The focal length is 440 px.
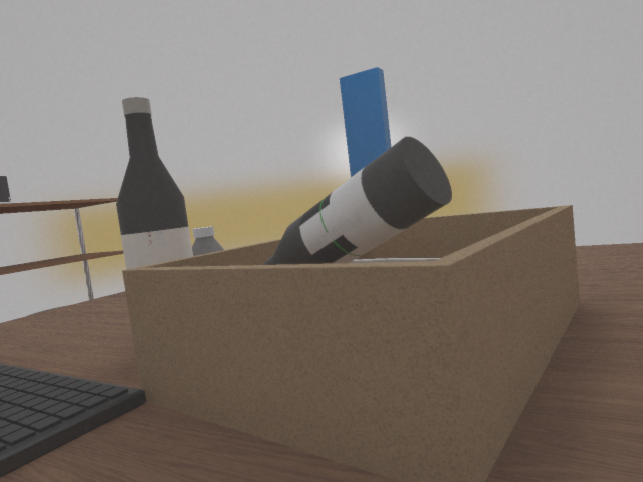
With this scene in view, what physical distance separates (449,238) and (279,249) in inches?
11.61

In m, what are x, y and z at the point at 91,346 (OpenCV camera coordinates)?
(-0.319, 0.147, 0.610)

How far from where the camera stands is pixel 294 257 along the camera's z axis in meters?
0.39

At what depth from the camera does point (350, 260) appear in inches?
14.95

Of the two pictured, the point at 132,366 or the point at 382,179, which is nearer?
the point at 382,179

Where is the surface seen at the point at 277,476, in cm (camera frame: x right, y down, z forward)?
(-2.6, 13.9, 26.0)

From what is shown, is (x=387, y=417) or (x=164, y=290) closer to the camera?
(x=387, y=417)

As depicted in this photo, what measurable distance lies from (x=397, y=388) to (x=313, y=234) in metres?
0.17

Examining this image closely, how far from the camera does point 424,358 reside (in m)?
0.22

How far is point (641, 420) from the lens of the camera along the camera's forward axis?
0.27m

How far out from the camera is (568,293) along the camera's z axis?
469mm

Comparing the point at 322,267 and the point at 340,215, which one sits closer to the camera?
the point at 322,267

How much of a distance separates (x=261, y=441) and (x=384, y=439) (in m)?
0.10

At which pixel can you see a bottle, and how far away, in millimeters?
(368, 208), 332 millimeters

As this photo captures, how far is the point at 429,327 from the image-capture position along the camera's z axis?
21.8 cm

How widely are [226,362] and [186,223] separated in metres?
0.24

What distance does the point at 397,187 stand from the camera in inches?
12.36

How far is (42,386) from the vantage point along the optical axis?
0.42 meters
